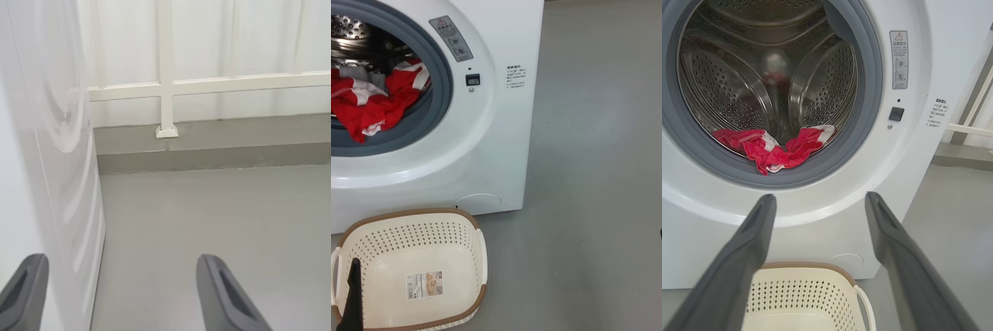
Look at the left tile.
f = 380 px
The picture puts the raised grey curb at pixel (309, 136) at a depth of 1.2 m.
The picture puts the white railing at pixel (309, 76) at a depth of 1.3 m.
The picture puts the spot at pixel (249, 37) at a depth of 1.3 m.
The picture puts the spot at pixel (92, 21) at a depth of 1.2 m.
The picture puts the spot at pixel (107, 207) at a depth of 1.0 m.
